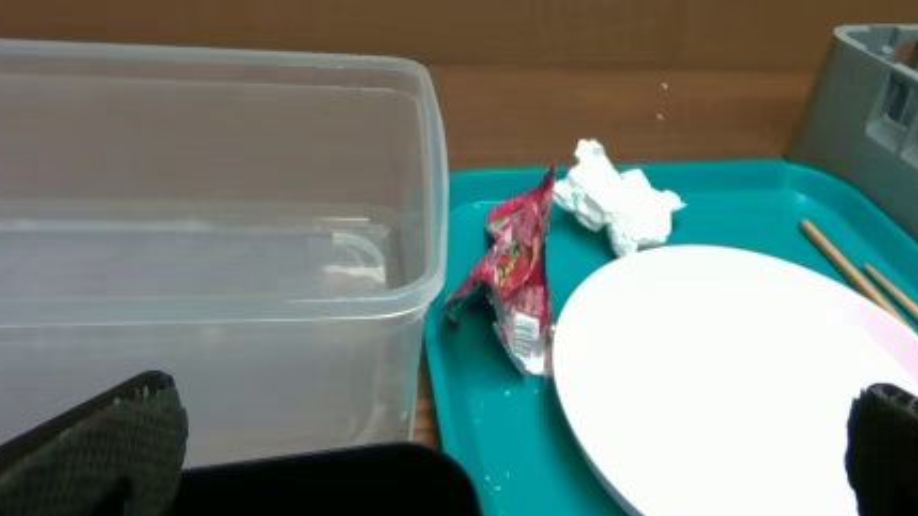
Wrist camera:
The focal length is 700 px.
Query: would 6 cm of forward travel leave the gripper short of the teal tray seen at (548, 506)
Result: Yep
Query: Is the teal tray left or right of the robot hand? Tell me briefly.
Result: Right, I think.
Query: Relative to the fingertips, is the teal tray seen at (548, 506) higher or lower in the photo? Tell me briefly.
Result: In the photo, the teal tray seen at (548, 506) appears lower than the fingertips.
